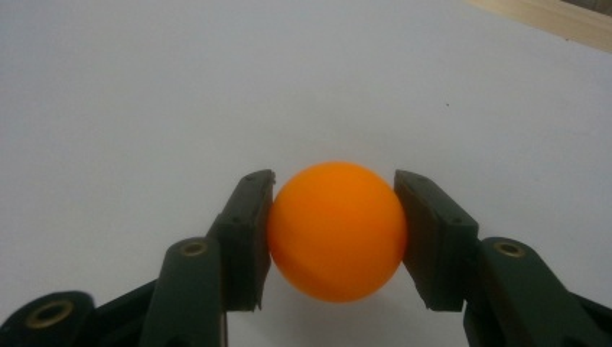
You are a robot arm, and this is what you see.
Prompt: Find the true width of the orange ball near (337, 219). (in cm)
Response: 3.6 centimeters or so.

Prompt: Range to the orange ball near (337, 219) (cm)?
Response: About 7.6 centimeters from the camera.

